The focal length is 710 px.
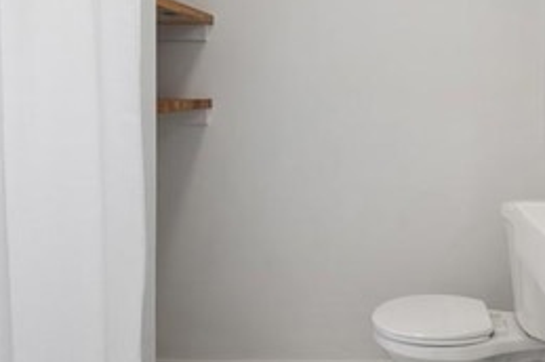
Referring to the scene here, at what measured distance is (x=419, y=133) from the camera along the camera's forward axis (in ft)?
9.71

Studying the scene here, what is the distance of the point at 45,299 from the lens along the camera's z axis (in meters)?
1.42

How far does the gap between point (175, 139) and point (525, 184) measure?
4.89 ft

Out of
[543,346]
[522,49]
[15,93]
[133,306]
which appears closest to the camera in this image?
[15,93]

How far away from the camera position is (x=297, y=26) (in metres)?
2.99

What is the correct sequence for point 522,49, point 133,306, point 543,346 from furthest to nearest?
1. point 522,49
2. point 543,346
3. point 133,306

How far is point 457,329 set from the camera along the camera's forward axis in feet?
7.50

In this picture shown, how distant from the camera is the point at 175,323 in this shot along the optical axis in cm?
323

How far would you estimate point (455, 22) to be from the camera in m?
2.88

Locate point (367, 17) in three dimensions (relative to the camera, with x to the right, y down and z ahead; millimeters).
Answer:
(401, -689, 2939)

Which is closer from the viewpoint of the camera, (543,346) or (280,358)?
(543,346)

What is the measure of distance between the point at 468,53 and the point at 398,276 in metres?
0.99

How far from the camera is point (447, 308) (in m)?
2.47

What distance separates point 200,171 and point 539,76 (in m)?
1.49

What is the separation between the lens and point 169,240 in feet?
10.5

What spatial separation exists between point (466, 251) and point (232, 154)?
1.07m

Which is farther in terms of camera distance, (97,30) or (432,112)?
(432,112)

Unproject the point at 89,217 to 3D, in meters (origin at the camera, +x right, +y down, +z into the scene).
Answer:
(-0.35, 0.07, 1.50)

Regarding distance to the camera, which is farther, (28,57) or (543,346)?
(543,346)

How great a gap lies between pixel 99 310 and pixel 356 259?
5.58ft

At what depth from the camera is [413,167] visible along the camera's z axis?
9.78 feet

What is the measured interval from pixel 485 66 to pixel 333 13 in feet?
2.23

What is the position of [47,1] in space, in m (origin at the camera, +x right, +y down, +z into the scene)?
(-0.42, -0.34, 1.40)
